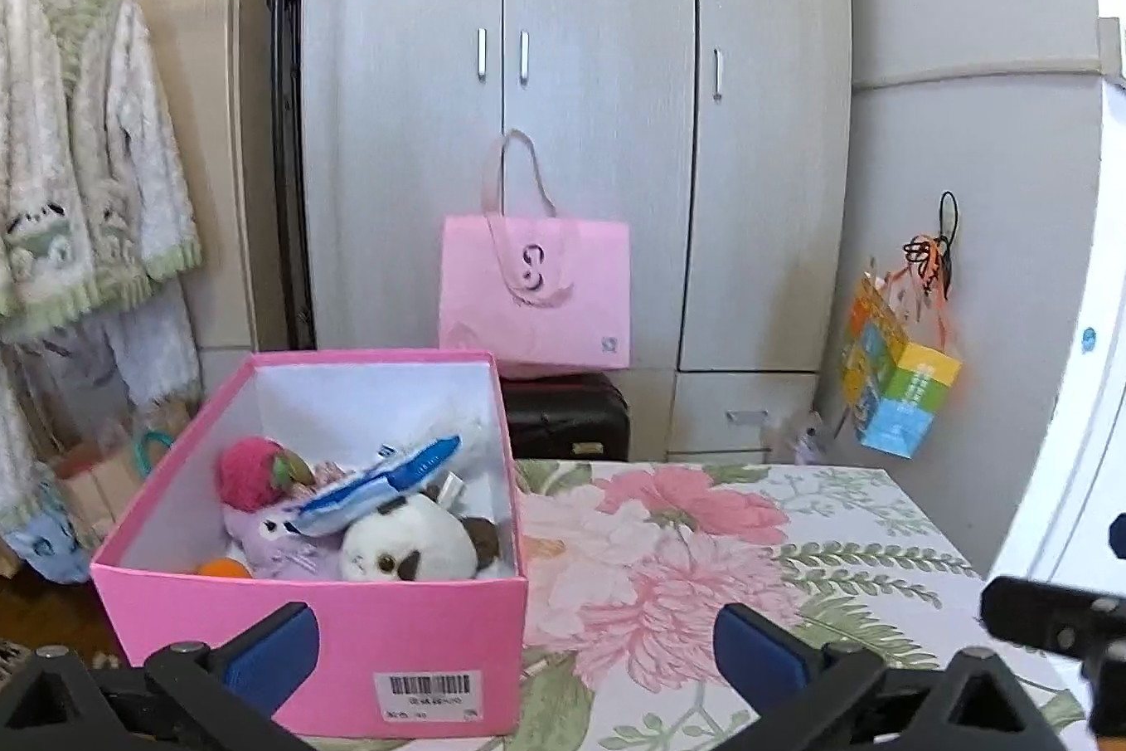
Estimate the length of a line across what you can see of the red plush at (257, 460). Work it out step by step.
Physical size ≈ 5.0 cm
Edge pixels: (248, 437), (274, 504)
Size in pixels = √((274 − 248)² + (504 − 437)²) = 72 px
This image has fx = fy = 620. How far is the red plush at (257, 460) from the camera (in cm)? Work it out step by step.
Depth = focal length × physical size / size in pixels = 620 × 5.0 / 72 = 43.1 cm
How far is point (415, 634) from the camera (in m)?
0.25
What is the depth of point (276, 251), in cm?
120.7
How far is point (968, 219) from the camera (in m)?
0.69
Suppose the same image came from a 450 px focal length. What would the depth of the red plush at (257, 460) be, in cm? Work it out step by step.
Depth = focal length × physical size / size in pixels = 450 × 5.0 / 72 = 31.2 cm
